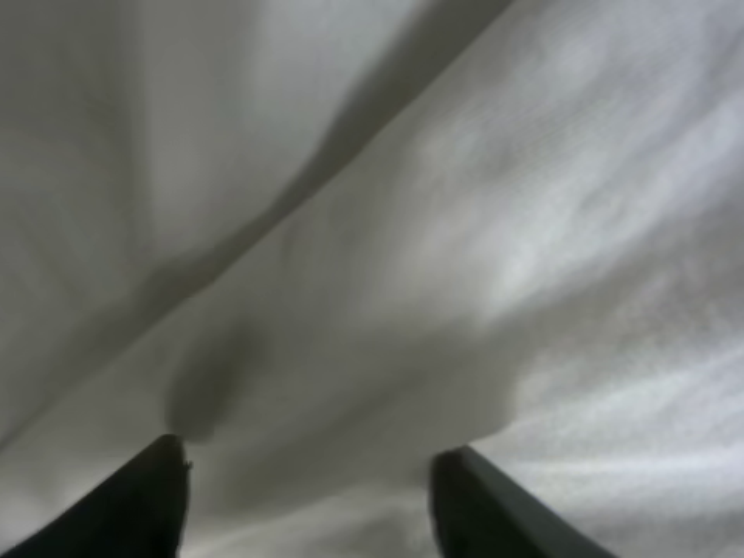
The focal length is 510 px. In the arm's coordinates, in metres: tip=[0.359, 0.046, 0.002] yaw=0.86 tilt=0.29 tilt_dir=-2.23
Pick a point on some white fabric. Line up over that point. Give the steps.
White fabric: pixel (524, 293)
Going straight down, the gripper lands at: (324, 420)
Gap right in the picture ~ 0.033 m
Gap up in the picture ~ 0.035 m
Picture right, in the arm's axes = (cos(yaw), sin(yaw)) = (cos(0.86), sin(0.86)) = (0.652, 0.758)
Picture up, in the arm's axes = (-sin(yaw), cos(yaw)) = (-0.758, 0.652)
Move = gap right * picture right + gap up * picture up = 0.033 * (0.652, 0.758) + 0.035 * (-0.758, 0.652) = (-0.005, 0.048) m
Target = tip + move = (0.359, 0.046) + (-0.005, 0.048) = (0.354, 0.094) m
Length of the move = sqrt((-0.005)**2 + 0.048**2) = 0.048 m
Already lined up (within 0.02 m)? 0.048 >= 0.02, so no
